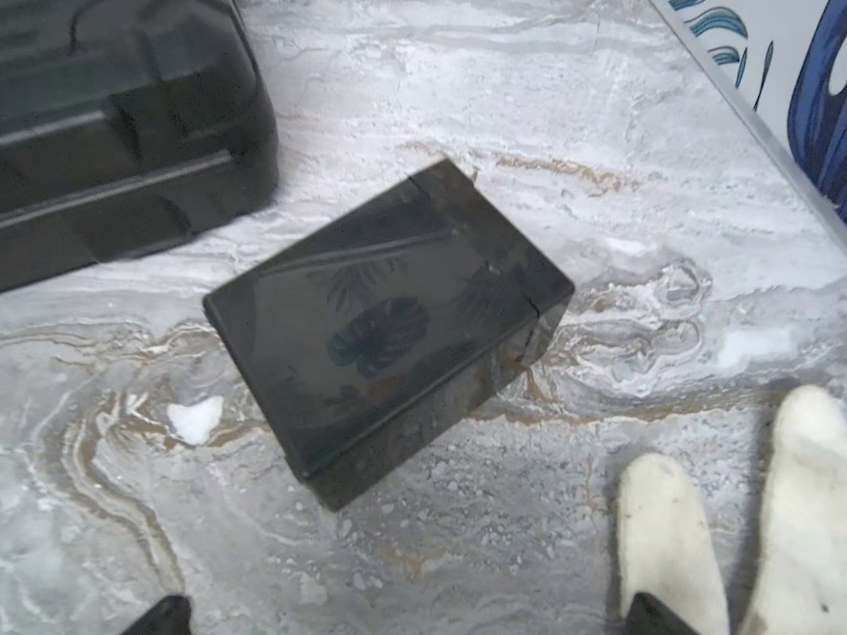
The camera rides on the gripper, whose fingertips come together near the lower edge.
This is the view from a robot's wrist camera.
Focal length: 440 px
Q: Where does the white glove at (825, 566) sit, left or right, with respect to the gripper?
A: right
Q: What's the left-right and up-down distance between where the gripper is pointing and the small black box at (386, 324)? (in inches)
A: 0.4 inches to the left / 1.4 inches up
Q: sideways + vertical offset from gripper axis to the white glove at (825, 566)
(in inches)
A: 5.2 inches to the right / 1.1 inches down
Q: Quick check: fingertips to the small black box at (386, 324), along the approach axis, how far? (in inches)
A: approx. 2.8 inches
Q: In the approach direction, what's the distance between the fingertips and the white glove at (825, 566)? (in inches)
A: approx. 1.6 inches
